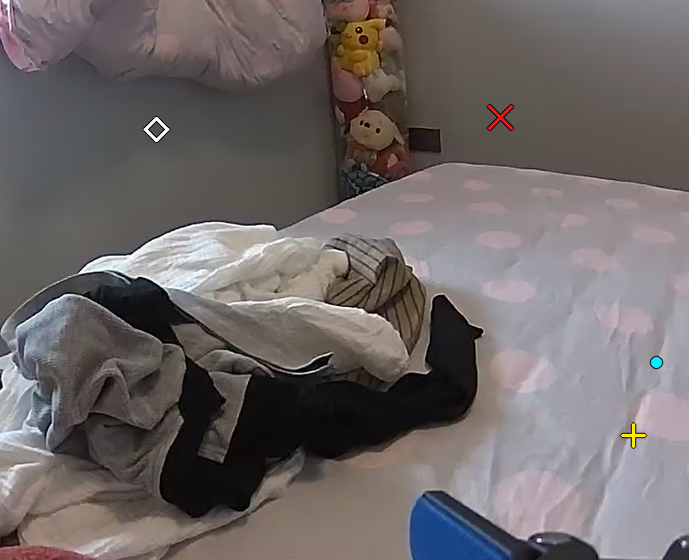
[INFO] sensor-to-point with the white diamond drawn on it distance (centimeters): 169.3
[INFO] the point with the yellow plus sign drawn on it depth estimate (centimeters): 50.3
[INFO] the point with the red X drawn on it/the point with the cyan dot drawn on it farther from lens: point with the red X drawn on it
